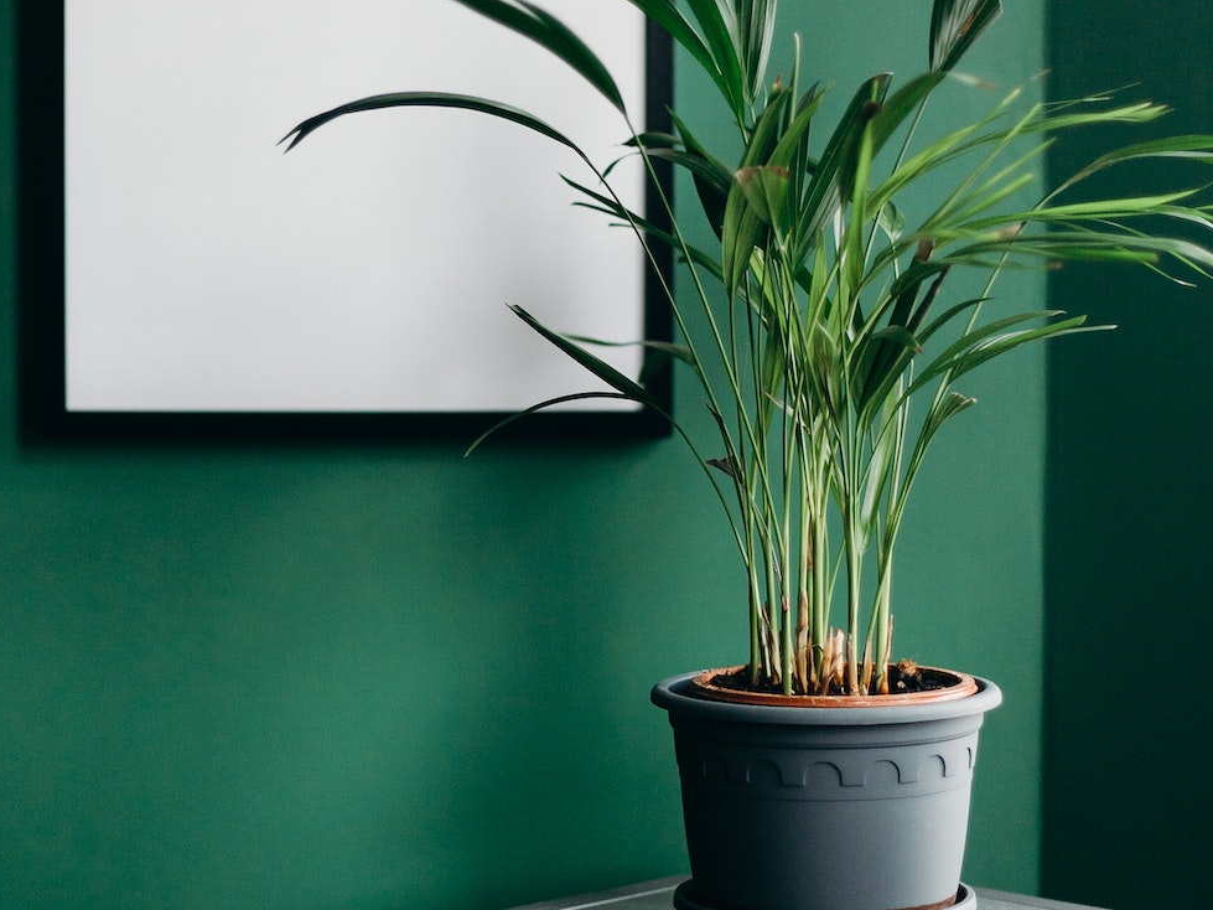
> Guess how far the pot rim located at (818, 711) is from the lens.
95 cm.
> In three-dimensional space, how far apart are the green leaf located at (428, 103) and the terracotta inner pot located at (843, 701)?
35 cm.
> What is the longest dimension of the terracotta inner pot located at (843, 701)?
14 cm.
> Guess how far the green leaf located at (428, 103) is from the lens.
95 cm.
